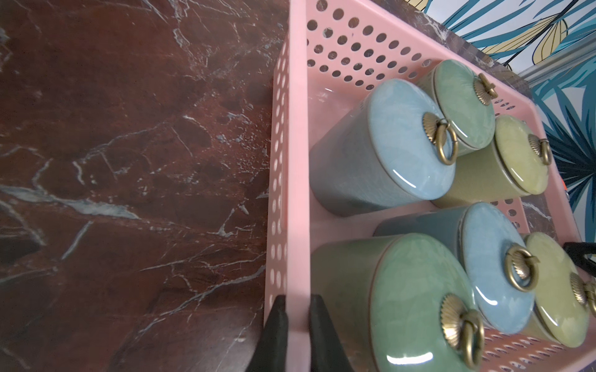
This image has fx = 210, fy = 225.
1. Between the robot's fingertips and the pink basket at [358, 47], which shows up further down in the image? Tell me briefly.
The robot's fingertips are further down in the image.
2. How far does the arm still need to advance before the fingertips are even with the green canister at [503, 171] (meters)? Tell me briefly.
0.113 meters in the pointing direction.
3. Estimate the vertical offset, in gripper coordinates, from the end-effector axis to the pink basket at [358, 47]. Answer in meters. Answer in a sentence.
In the gripper's frame, the vertical correction needed to align with the pink basket at [358, 47] is 0.107 meters up.
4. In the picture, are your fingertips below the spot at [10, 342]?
Nope.
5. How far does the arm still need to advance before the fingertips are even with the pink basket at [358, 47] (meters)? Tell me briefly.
0.157 meters in the pointing direction.
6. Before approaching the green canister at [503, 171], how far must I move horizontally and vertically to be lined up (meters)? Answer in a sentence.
You'd go 0.189 meters to the right and 0.012 meters up.
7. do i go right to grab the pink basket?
yep
